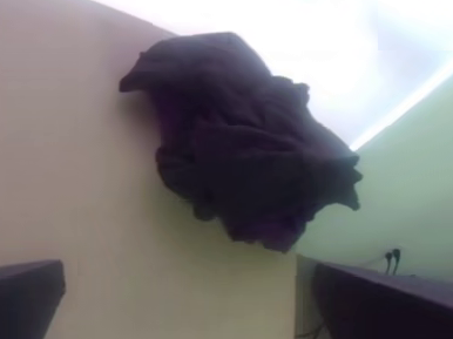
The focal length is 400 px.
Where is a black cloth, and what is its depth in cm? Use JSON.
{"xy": [258, 164], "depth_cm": 38.2}
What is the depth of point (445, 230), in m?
1.160
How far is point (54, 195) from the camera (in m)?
0.384
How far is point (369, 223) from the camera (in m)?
1.175
